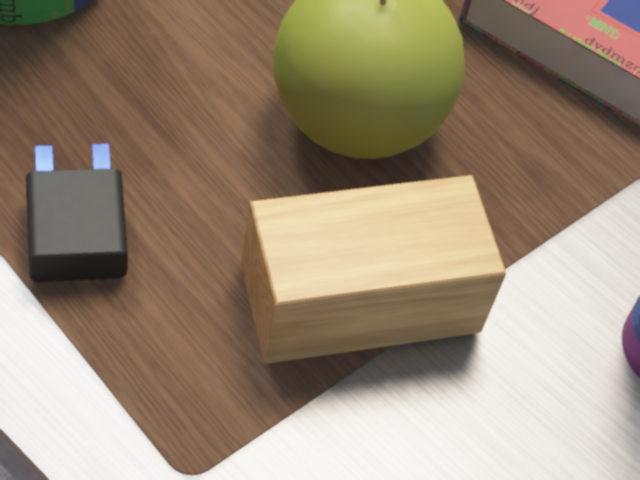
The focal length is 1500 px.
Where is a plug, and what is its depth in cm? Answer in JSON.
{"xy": [76, 220], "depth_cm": 55.9}
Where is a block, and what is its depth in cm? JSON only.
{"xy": [369, 267], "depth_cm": 53.3}
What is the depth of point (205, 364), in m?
0.55
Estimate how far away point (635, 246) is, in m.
0.61
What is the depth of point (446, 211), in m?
0.55
